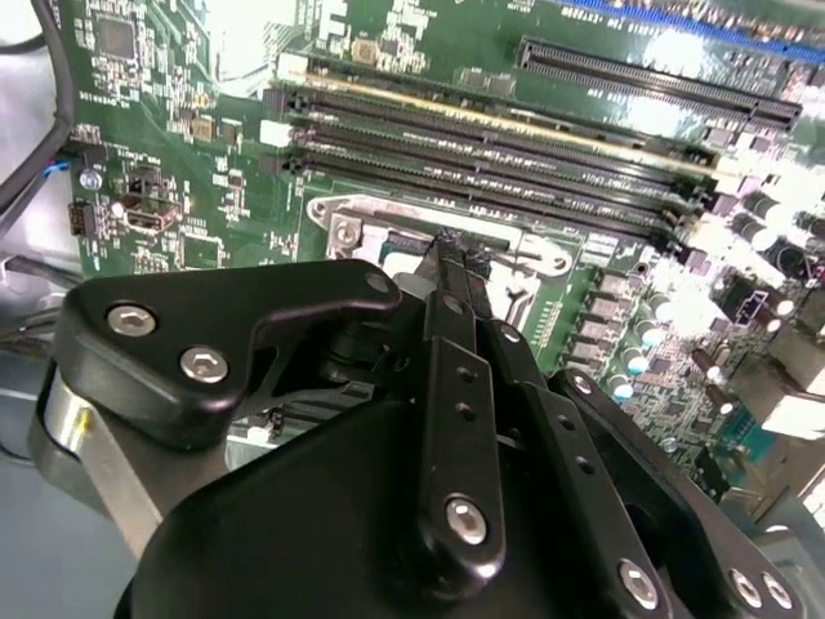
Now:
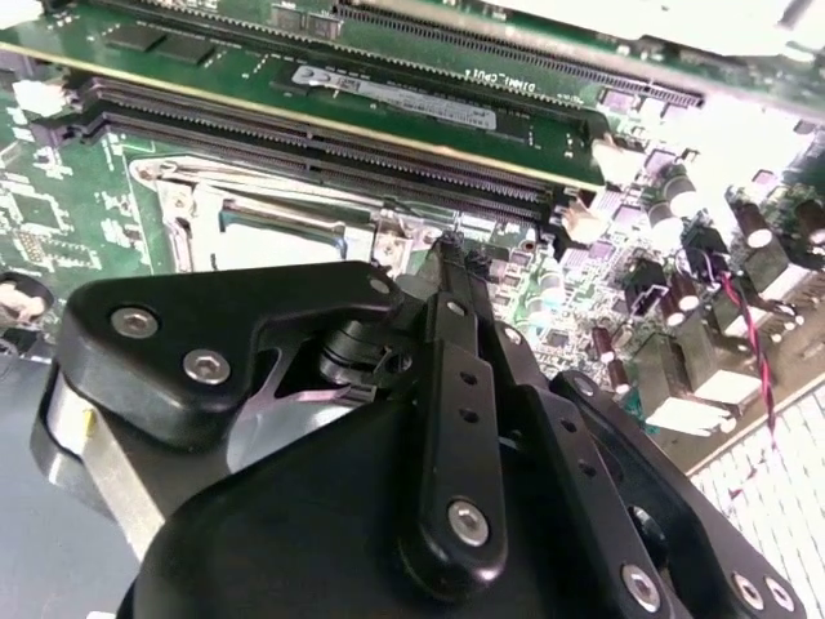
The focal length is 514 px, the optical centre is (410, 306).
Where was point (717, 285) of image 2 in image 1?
[814, 281]
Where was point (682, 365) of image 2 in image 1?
[783, 372]
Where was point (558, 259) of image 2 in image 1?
[684, 262]
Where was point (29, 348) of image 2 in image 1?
hidden
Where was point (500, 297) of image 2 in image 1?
[613, 321]
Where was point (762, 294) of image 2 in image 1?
out of view
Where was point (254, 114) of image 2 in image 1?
[433, 153]
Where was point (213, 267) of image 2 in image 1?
hidden
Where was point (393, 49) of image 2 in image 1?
[551, 101]
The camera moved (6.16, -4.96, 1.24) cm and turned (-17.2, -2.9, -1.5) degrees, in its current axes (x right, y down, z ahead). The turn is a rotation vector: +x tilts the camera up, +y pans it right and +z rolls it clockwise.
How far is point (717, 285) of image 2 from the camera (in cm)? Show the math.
Match in image 1: (814, 281)
Lens distortion: small
With the camera's turn undone = (814, 281) rotated by (17.2, 2.9, 1.5) degrees = (887, 127)
Shift in x = 887 − 717 = 170 px
Pixels from centre = 887 − 410 = 477 px
Depth = (focal length × move right − pixels from centre × move ahead) / shift = (514 × 6.16 − 477 × 1.24) / 170 = (3166.24 − 591.48) / 170 = 2574.76 / 170 = 15.1 cm
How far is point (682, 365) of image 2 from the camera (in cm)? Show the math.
Match in image 1: (783, 372)
Lens distortion: small
With the camera's turn undone = (783, 372) rotated by (17.2, 2.9, 1.5) degrees = (826, 227)
Shift in x = 826 − 682 = 144 px
Pixels from centre = 826 − 410 = 416 px
Depth = (focal length × move right − pixels from centre × move ahead) / shift = (514 × 6.16 − 416 × 1.24) / 144 = (3166.24 − 515.84) / 144 = 2650.4 / 144 = 18.4 cm
